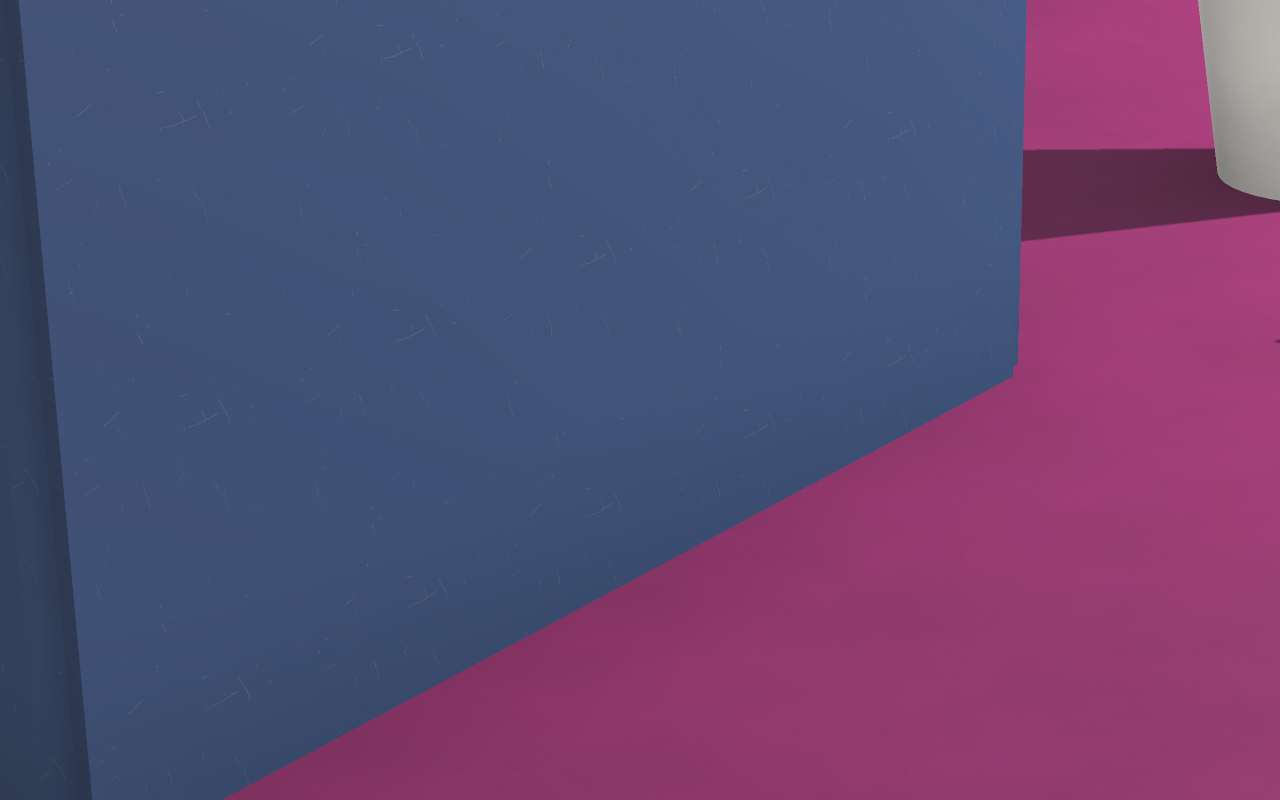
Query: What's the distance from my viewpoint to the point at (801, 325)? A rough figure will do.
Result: about 667 mm
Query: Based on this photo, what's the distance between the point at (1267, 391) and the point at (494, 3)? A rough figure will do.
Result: about 245 mm
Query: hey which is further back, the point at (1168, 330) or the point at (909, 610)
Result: the point at (1168, 330)
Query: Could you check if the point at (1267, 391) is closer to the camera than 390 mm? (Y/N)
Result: N
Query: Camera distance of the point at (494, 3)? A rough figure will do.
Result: about 567 mm
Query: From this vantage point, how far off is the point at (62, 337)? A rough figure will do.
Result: about 501 mm
